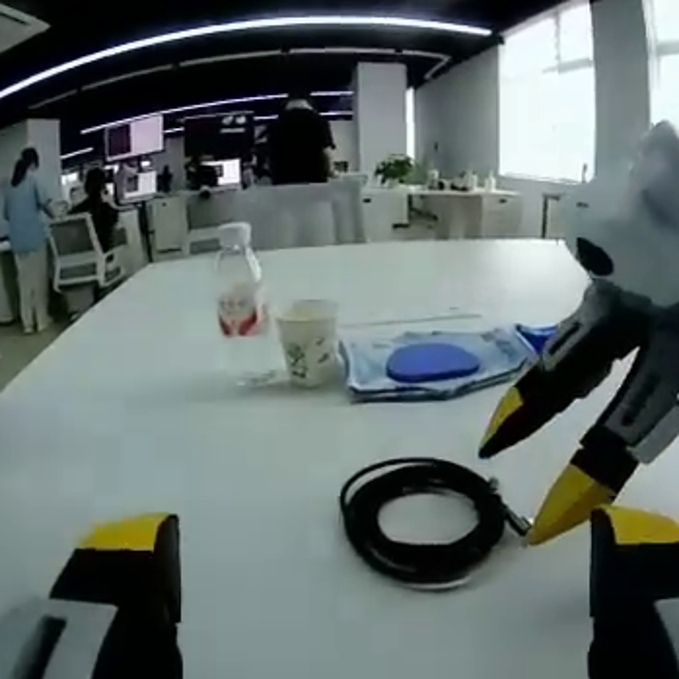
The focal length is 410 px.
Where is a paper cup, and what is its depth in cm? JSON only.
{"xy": [308, 321], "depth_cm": 39.9}
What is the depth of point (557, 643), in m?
0.167
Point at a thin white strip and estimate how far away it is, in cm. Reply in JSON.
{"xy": [269, 20], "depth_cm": 314.8}
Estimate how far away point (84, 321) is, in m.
0.644
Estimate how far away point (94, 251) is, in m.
2.246
